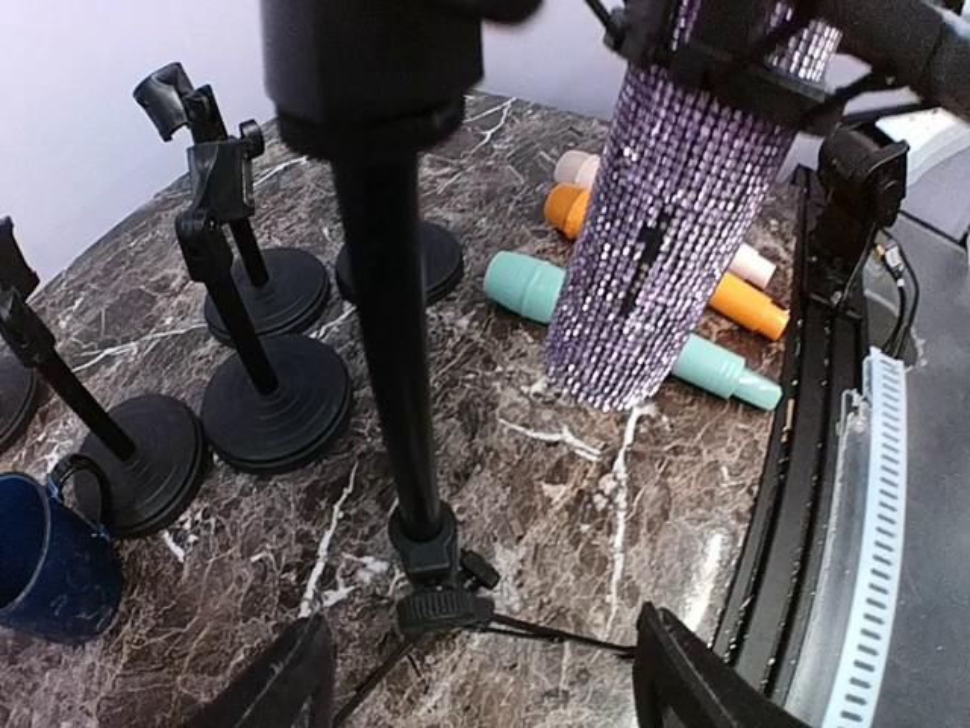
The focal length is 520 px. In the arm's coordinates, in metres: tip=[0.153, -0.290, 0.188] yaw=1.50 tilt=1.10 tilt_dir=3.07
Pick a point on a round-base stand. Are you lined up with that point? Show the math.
Round-base stand: at (275, 433)
Going straight down, the gripper lands at: (485, 692)
Gap right in the picture ≈ -0.132 m
Gap up in the picture ≈ 0.151 m
Picture right, in the arm's axes = (cos(yaw), sin(yaw)) = (cos(1.50), sin(1.50)) = (0.071, 0.997)
Picture up, in the arm's axes = (-sin(yaw), cos(yaw)) = (-0.997, 0.071)
Move = gap right × picture right + gap up × picture up = -0.132 × (0.071, 0.997) + 0.151 × (-0.997, 0.071) = (-0.160, -0.121) m
New position = tip + move = (0.153, -0.290) + (-0.160, -0.121) = (-0.007, -0.411) m
Length of the move = √((-0.160)² + (-0.121)²) = 0.201 m
Lined up (within 0.02 m)? 0.201 ≥ 0.02, so no
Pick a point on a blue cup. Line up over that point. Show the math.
Blue cup: at (62, 583)
Going straight down, the gripper lands at: (485, 692)
Gap right in the picture ≈ -0.224 m
Gap up in the picture ≈ 0.022 m
Picture right, in the arm's axes = (cos(yaw), sin(yaw)) = (cos(1.50), sin(1.50)) = (0.071, 0.997)
Picture up, in the arm's axes = (-sin(yaw), cos(yaw)) = (-0.997, 0.071)
Move = gap right × picture right + gap up × picture up = -0.224 × (0.071, 0.997) + 0.022 × (-0.997, 0.071) = (-0.038, -0.222) m
New position = tip + move = (0.153, -0.290) + (-0.038, -0.222) = (0.115, -0.512) m
Length of the move = √((-0.038)² + (-0.222)²) = 0.225 m
Lined up before moving (within 0.02 m)? 0.225 ≥ 0.02, so no
